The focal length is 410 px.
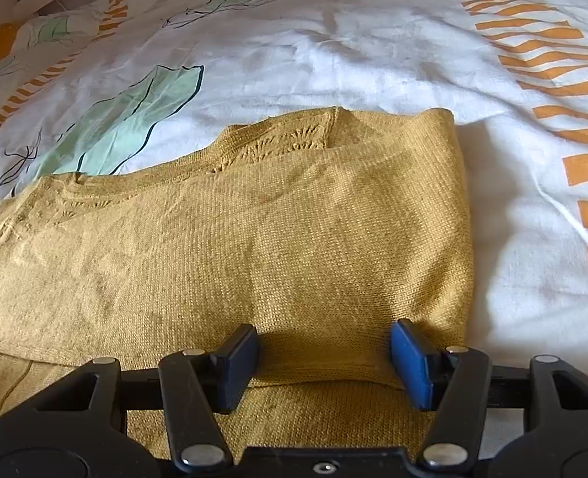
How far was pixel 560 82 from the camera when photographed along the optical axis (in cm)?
22.3

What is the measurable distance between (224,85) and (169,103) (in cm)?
5.3

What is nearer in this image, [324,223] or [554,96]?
[324,223]

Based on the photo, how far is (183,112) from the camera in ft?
1.040

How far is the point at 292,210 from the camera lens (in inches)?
7.20

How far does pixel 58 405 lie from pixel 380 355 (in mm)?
96

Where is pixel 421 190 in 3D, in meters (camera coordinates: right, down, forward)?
(0.053, -0.021, 0.166)

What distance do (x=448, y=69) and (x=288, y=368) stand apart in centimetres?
24.0

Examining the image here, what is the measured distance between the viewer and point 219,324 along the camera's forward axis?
15.1 centimetres

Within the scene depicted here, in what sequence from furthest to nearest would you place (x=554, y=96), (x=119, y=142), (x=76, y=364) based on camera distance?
(x=119, y=142) → (x=554, y=96) → (x=76, y=364)

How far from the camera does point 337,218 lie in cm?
16.8

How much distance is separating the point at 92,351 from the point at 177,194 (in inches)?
3.86

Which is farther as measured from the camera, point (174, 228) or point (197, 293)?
point (174, 228)

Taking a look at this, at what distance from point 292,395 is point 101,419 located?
7.3 cm

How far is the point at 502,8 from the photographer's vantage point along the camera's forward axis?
1.103 ft

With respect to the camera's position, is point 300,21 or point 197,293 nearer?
point 197,293

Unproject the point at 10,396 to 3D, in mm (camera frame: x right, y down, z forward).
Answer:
(-144, 78, 159)

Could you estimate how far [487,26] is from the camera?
1.033 feet

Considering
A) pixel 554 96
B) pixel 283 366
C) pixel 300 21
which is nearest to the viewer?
pixel 283 366

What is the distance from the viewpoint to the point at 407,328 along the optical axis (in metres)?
0.117

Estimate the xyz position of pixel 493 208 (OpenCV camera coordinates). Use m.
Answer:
(0.087, -0.013, 0.165)

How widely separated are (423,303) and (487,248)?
41 mm

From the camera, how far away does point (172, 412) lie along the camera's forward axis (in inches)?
2.74
